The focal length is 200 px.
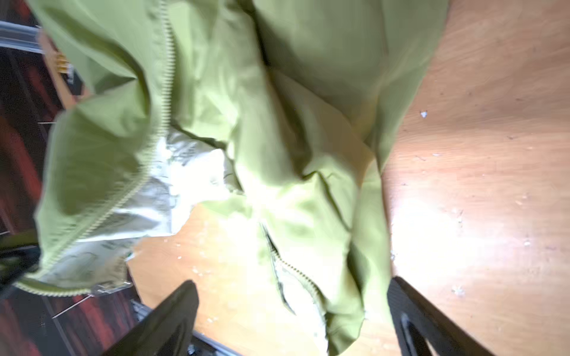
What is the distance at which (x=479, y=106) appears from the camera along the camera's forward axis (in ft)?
0.425

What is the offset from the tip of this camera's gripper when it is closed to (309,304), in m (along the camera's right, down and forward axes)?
(0.018, 0.055, 0.080)

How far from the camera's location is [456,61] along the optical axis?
0.423 feet

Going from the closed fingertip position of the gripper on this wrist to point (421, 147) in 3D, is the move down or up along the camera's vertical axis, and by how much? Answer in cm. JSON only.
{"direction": "up", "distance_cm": 7.0}

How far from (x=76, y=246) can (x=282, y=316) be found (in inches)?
9.90

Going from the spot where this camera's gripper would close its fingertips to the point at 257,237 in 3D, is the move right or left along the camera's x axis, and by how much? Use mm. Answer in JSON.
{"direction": "left", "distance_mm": 41}

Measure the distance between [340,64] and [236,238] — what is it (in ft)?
0.819

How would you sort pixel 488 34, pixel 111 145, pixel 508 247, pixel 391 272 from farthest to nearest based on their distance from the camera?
pixel 111 145 → pixel 391 272 → pixel 508 247 → pixel 488 34

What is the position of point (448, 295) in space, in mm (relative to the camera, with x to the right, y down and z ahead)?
(135, 95, 169)

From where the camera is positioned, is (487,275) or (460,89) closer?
(460,89)

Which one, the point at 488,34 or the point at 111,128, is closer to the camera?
the point at 488,34

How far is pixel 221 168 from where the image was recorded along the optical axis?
0.213 metres

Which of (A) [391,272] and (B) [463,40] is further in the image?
(A) [391,272]

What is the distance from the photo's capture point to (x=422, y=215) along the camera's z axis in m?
0.163

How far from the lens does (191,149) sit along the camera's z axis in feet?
0.713

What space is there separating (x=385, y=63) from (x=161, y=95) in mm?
207

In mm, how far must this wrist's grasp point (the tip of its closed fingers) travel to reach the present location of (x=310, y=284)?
79

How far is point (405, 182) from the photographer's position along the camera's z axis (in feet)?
0.534

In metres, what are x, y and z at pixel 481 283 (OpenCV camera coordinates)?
(0.149, 0.078, 0.155)

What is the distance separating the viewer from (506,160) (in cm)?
13.0

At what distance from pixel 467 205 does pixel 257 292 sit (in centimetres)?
27.8

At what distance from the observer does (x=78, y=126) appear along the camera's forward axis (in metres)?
0.209

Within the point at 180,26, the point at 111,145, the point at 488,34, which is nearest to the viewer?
the point at 488,34

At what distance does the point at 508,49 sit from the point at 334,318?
22.2 cm

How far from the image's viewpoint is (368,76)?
0.436 ft

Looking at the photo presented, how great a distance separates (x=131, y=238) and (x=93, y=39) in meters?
0.226

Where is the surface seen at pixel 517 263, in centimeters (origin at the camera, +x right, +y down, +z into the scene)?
(16.1, 5.8, 14.1)
